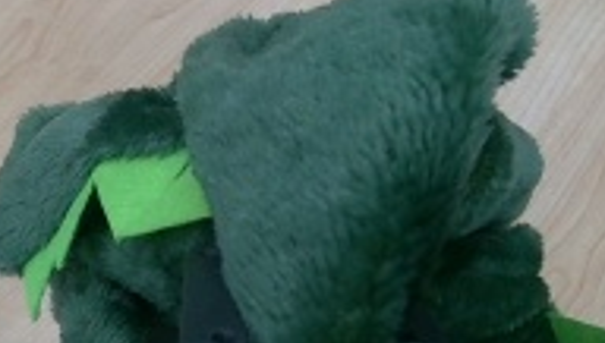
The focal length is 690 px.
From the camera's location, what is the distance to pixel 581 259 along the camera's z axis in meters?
0.314

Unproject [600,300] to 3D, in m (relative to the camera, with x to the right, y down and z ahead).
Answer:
(0.127, 0.057, 0.308)

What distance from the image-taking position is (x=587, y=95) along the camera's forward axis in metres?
0.342

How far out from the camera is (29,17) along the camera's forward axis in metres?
0.349

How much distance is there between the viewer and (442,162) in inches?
3.19

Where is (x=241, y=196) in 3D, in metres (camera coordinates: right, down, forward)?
(-0.008, 0.003, 0.086)

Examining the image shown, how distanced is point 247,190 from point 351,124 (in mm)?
15

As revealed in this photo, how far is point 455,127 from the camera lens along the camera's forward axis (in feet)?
0.267

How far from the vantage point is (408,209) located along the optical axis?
0.262ft

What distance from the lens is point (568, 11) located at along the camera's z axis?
14.05 inches

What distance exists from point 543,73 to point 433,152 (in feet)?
0.936

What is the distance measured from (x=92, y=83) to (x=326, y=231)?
28.4 cm

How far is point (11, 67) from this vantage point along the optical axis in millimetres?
339

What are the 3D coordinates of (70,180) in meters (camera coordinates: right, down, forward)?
(-0.037, 0.001, 0.107)

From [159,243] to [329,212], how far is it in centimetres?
3.7

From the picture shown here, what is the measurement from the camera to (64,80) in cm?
33.7
